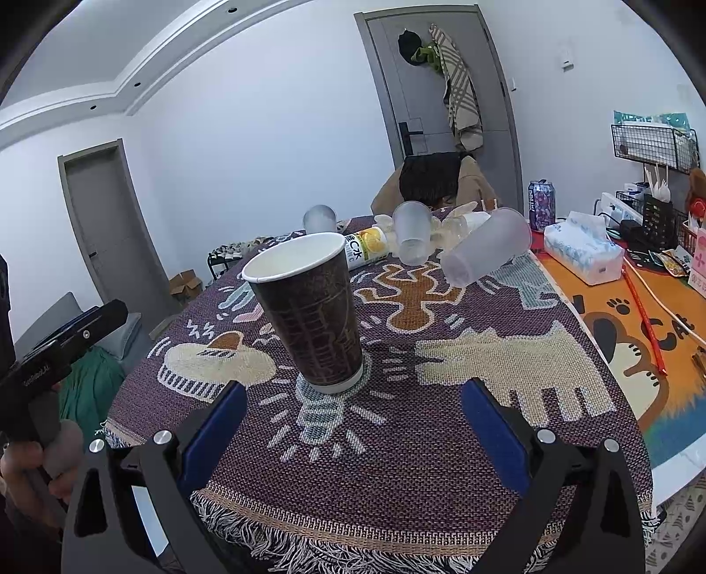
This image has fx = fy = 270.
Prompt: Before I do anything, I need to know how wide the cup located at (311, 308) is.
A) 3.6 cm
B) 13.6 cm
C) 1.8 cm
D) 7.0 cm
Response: D

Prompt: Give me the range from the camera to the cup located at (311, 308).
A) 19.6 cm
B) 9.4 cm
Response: A

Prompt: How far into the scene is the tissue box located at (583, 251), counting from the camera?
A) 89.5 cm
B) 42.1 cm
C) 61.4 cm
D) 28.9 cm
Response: D

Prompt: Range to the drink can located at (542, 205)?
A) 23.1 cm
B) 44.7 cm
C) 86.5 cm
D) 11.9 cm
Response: B

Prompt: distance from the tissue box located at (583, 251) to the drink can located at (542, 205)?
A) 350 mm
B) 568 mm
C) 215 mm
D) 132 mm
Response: C

